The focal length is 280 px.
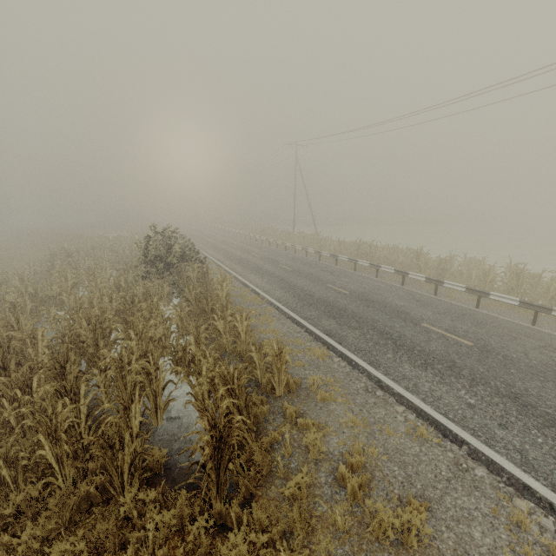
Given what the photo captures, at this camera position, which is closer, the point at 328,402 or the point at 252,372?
the point at 328,402

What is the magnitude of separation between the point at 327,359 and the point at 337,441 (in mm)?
2973

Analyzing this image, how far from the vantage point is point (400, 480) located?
4.74 metres

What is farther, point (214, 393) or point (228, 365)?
point (228, 365)

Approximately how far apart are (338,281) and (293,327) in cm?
621

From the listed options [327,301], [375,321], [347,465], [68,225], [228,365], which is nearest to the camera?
[347,465]

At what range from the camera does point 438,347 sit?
8.57 m

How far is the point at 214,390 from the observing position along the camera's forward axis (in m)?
6.10

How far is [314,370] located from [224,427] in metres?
4.17

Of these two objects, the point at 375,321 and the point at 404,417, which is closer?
the point at 404,417

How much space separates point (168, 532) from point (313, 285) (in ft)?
39.7

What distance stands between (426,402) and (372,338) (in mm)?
3038

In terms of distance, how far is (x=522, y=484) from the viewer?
4539 mm

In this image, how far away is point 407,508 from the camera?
13.6 ft

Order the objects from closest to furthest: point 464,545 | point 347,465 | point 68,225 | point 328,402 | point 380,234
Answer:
1. point 464,545
2. point 347,465
3. point 328,402
4. point 380,234
5. point 68,225

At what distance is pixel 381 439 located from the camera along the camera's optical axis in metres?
5.58

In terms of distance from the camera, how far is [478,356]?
8.01m

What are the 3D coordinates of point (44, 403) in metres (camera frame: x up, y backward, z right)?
(-2.24, -4.97, -4.17)

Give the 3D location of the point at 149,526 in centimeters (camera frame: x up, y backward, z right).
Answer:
(-357, -399, -184)

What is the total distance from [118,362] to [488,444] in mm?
7577
